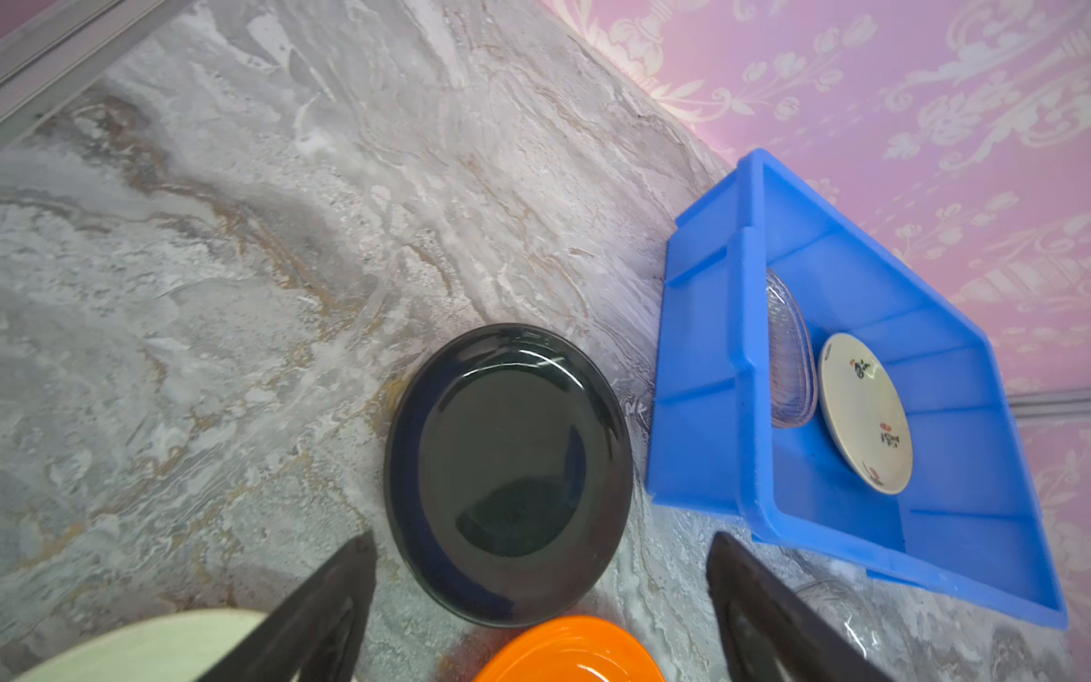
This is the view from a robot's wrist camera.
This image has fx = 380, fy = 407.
Tell me how wide the black plate at (509, 458) is. (Unit: inches) A rough figure will do. Format: JSON Answer: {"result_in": 6}
What's the distance between the cream plate at (858, 394) and the blue plastic bin at (952, 536)? (Unit: inches) A rough figure will do. Format: JSON Answer: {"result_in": 5}
Check which of the black plate at (509, 458) and the cream plate at (858, 394) is farther from the camera. Format: JSON Answer: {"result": "cream plate"}
